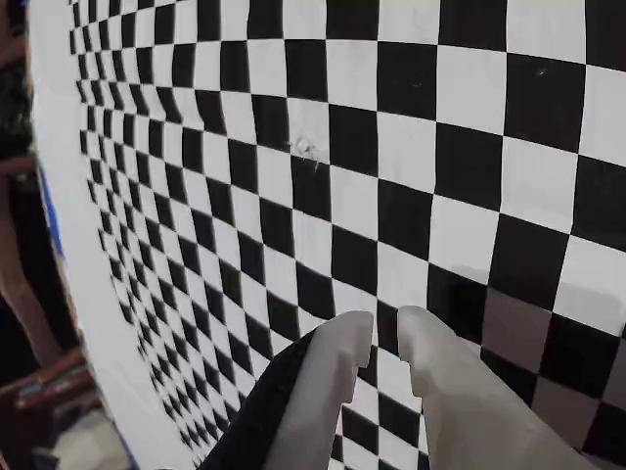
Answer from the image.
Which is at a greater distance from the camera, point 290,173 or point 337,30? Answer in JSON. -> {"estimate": "point 290,173"}
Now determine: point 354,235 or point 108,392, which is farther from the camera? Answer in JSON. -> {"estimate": "point 108,392"}
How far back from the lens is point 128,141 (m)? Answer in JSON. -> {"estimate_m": 0.288}
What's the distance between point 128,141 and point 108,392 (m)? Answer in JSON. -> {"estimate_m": 0.459}
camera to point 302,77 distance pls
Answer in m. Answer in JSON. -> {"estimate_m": 0.166}
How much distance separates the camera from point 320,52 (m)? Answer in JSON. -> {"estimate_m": 0.157}
